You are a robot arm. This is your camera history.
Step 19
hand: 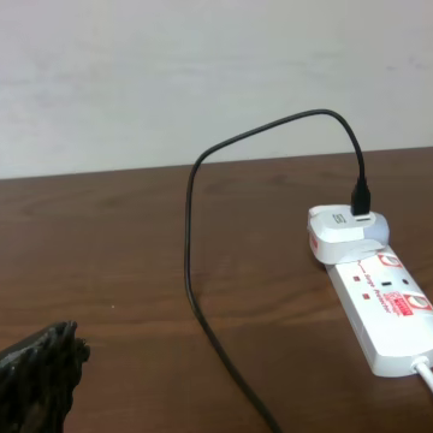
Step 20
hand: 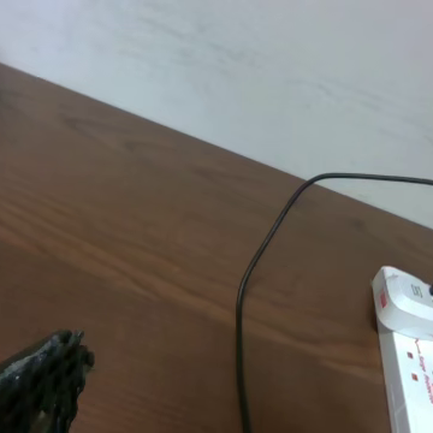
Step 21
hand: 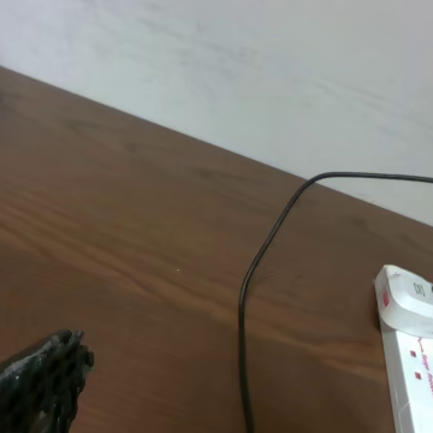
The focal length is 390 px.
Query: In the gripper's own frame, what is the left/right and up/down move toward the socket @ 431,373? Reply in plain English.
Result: Approximately 13.1cm to the right and 17.2cm down.
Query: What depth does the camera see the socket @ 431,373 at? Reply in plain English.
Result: 30.9cm from the camera.
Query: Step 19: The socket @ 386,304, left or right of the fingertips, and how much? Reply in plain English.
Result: About 9.3cm to the right, I think.
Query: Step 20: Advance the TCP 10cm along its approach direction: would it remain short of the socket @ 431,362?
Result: yes
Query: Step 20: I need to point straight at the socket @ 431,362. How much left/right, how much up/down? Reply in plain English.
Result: Needs 13.7cm to the right and 17.5cm down to point at the socket @ 431,362.
